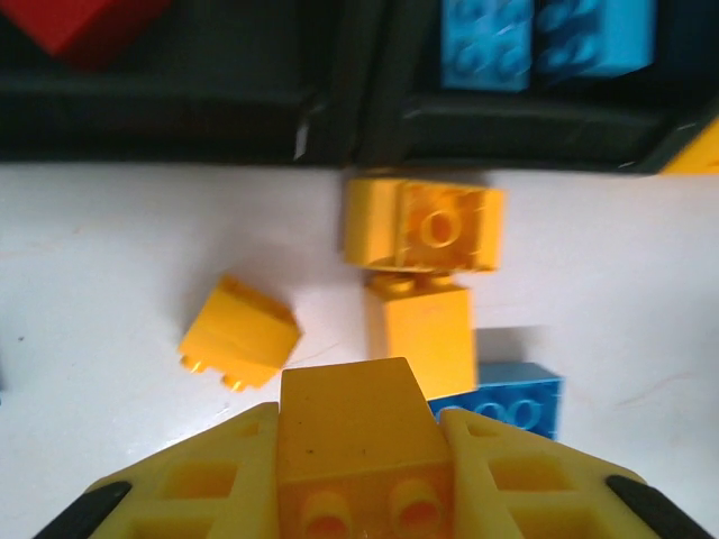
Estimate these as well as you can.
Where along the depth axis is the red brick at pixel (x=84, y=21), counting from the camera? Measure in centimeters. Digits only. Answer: 11.4
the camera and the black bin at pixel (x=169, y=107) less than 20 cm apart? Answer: Yes.
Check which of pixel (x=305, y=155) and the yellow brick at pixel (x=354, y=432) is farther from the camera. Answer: pixel (x=305, y=155)
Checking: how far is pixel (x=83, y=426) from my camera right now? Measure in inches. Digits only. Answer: 6.3
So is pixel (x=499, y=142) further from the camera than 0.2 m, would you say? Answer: No.
